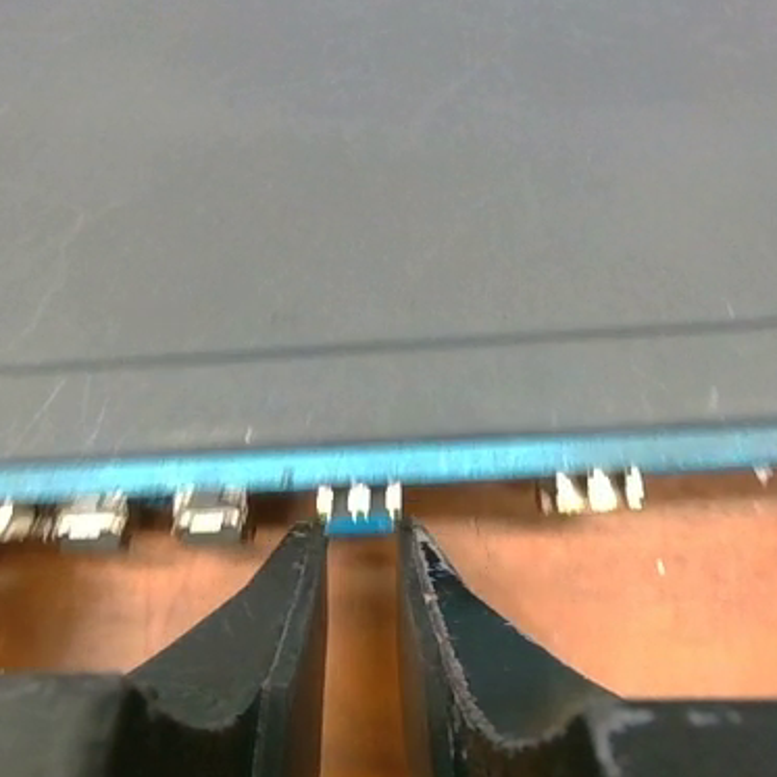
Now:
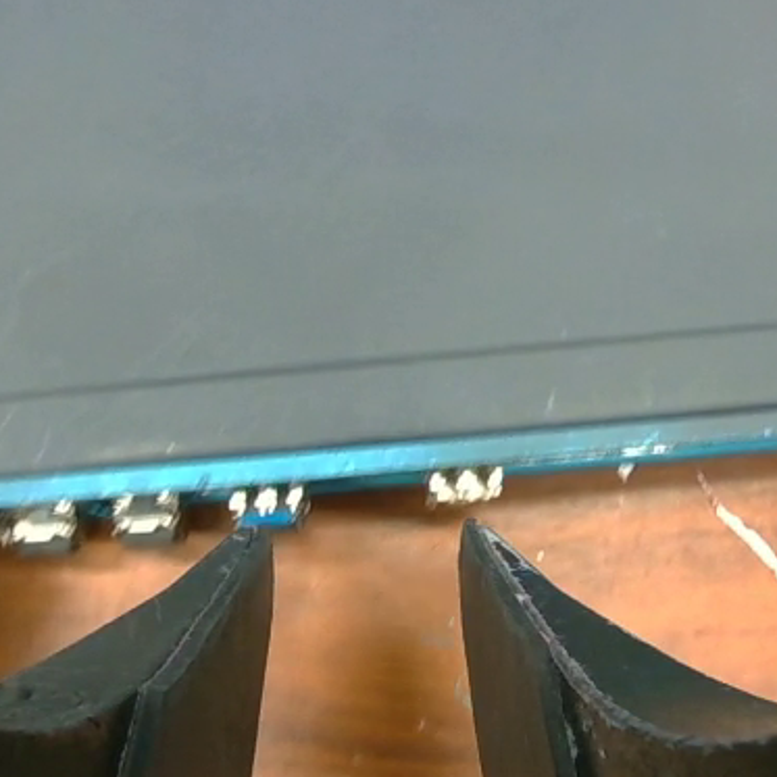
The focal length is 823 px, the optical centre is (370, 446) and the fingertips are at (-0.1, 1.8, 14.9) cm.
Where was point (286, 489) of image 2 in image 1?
[383, 488]
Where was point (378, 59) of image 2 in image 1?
out of view
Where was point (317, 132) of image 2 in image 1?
[433, 57]
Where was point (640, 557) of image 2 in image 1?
out of view
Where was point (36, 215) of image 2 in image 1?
[92, 151]
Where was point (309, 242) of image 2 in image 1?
[420, 192]
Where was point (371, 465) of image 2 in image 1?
[490, 464]
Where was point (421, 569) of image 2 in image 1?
[521, 580]
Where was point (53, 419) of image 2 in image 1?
[109, 396]
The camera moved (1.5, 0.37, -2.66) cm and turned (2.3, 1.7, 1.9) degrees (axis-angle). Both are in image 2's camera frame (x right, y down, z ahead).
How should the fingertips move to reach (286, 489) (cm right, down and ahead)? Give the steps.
Match in image 1: (383, 488)
Lens distortion: small
Without the rotation = (383, 488) rotated by (-2.3, -1.7, -1.9) degrees = (361, 521)
Shift in x = 361 - 286 = 75 px
Pixels from centre = 361 - 370 = -9 px
Depth = (focal length · move right - pixels from centre · move ahead) / shift = (823 · 1.5 - (-9) · (-2.66)) / 75 = (1234.5 - 23.94) / 75 = 1210.56 / 75 = 16.1 cm
Right of the camera = (x - centre x) · depth / focal length = (286 - 370) · 16.1 / 823 = -1.6 cm
Down from the camera = (y - centre y) · depth / focal length = (489 - 446) · 16.1 / 823 = 0.8 cm
Offset = (right, down, depth) - fingertips = (-1.6, 0.8, 16.1) - (-0.1, 1.8, 14.9) = (-1.5, -1.0, 1.2) cm
Between the fingers? maybe
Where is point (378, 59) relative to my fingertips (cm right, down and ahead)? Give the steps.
Match in image 1: out of view, so can't triangulate
Depth by eye ≈ 16.9 cm
Right of the camera = (x - centre x) · depth / focal length = (378 - 370) · 16.9 / 823 = 0.2 cm
Down from the camera = (y - centre y) · depth / focal length = (59 - 446) · 16.9 / 823 = -7.9 cm
Offset = (right, down, depth) - fingertips = (0.2, -7.9, 16.9) - (-0.1, 1.8, 14.9) = (0.3, -9.7, 2.0) cm
Between the fingers? no
